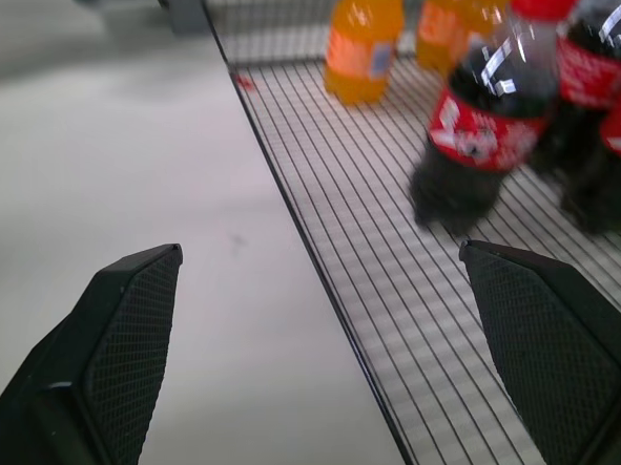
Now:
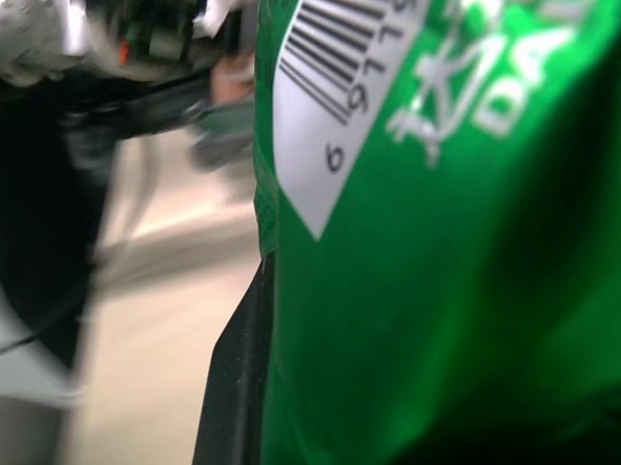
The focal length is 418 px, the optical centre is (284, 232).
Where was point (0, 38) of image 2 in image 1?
out of view
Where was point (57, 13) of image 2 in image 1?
out of view
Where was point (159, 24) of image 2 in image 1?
out of view
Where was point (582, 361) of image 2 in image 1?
out of view
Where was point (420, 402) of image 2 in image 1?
out of view
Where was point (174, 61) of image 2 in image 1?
out of view
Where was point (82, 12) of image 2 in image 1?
out of view
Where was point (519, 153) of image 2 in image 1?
out of view
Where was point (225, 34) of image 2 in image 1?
out of view
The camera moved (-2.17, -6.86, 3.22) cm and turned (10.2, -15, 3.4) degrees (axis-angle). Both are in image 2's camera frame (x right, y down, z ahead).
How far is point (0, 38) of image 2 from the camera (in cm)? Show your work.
Match in image 1: out of view, so can't triangulate
Estimated depth ≈ 26.9 cm
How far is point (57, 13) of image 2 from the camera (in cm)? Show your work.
Match in image 1: out of view, so can't triangulate
Estimated depth ≈ 26.7 cm
